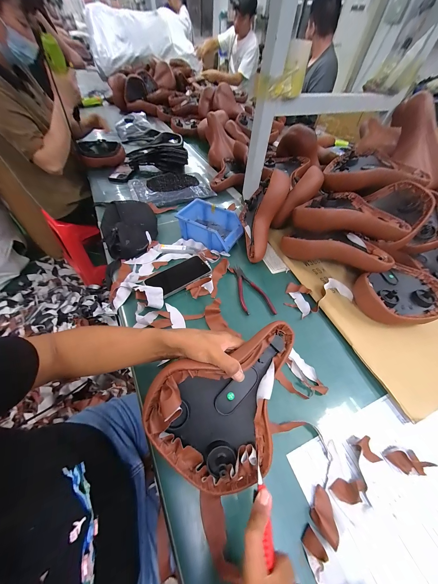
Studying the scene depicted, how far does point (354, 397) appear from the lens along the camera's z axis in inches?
14.70

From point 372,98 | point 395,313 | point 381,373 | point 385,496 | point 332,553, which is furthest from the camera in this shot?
point 372,98

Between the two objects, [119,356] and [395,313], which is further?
[395,313]

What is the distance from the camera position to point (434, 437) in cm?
33.5

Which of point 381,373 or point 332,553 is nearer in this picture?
point 332,553

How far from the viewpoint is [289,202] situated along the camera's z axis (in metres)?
0.55

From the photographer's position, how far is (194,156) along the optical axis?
112.3cm

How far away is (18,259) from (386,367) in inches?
89.57

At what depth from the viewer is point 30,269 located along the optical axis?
1622mm

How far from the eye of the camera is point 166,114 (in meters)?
1.54

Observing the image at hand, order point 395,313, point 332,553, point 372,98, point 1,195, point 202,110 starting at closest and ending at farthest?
point 332,553, point 395,313, point 372,98, point 1,195, point 202,110

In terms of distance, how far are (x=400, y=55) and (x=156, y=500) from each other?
1.36 m

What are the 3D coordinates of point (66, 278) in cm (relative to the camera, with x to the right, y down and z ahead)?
(-108.6, -9.9, 139.2)

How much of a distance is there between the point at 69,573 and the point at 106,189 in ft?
3.11

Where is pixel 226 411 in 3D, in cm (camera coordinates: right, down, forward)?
(1.1, 16.9, 27.6)

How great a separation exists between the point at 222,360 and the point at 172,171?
920 mm

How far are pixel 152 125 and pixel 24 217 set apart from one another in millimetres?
1064

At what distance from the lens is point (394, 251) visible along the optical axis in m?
0.52

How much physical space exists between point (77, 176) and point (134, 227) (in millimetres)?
671

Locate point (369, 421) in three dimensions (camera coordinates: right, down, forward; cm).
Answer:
(26.7, 23.0, 34.8)

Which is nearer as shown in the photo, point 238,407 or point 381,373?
point 238,407

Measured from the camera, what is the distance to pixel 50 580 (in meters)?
0.15

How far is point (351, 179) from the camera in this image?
1.825ft
